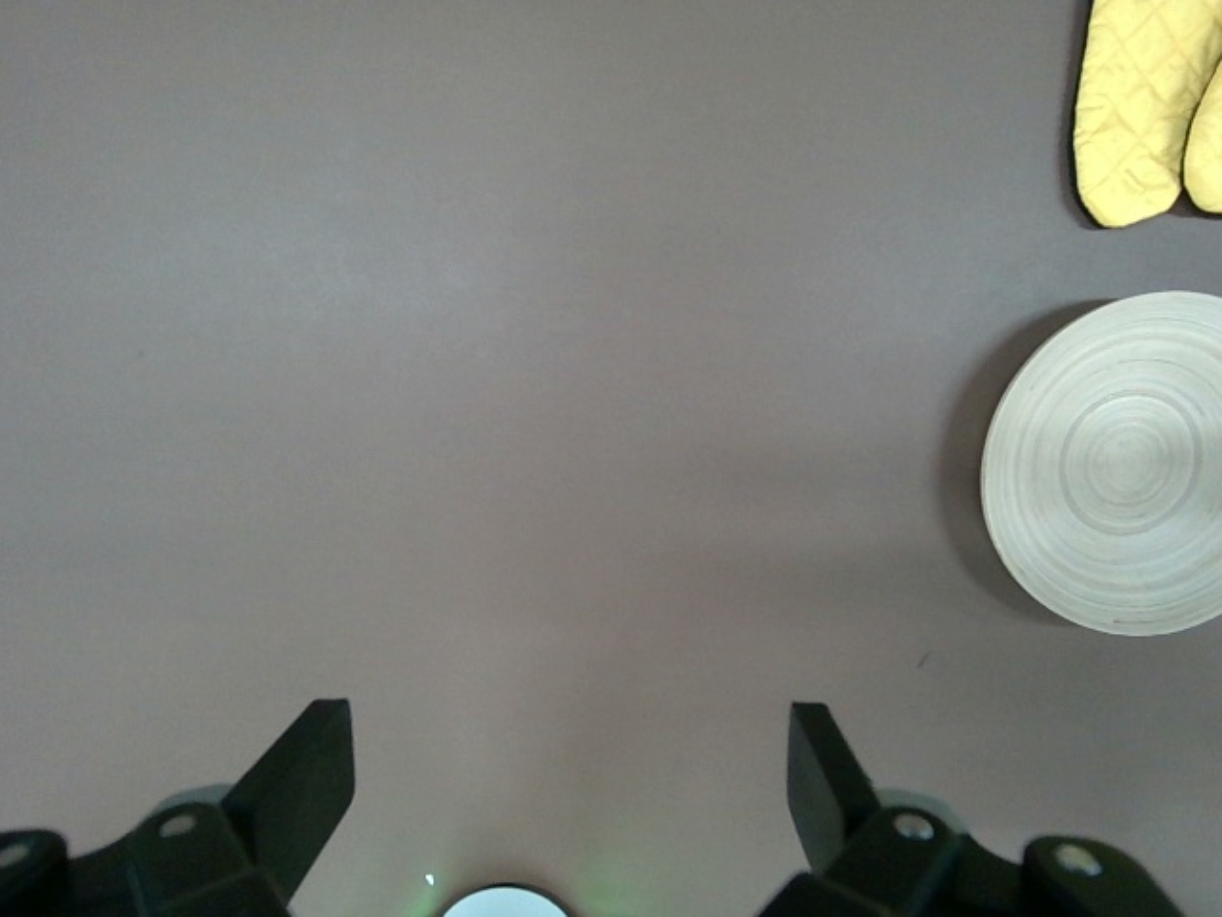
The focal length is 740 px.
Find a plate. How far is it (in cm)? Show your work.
Position in the image: (1100, 469)
Edges: (1101, 308), (1101, 629)
Apparent size = 629 - 308 = 321 px
Physical size ≈ 28.5 cm
Distance = focal length × physical size / apparent size = 740 × 28.5 / 321 = 65.7 cm
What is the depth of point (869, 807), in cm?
11.5
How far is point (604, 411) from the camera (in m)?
0.65
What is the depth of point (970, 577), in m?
0.69
